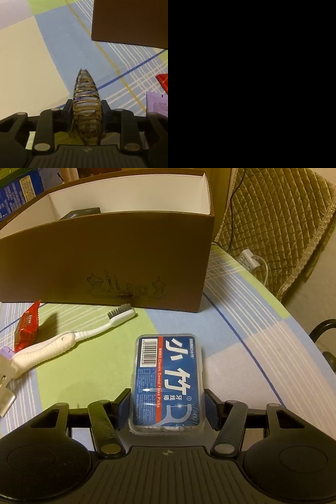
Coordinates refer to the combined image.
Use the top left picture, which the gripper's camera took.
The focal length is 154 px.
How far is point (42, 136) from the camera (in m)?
0.069
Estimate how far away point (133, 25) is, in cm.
19.4
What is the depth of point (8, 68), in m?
0.196
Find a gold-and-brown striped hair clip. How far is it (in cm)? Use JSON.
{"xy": [87, 99], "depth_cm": 12.9}
